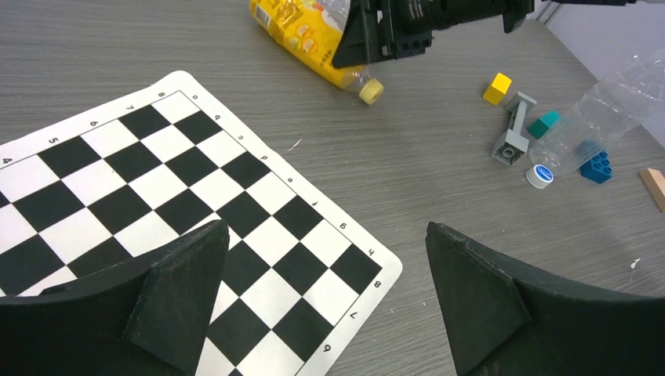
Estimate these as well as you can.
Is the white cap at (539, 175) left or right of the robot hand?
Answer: right
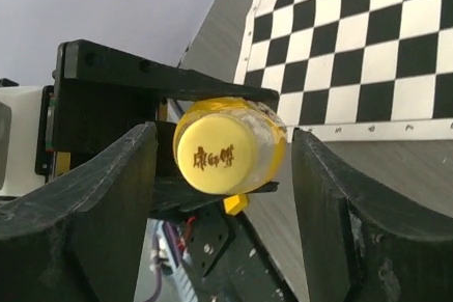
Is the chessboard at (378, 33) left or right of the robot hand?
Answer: right
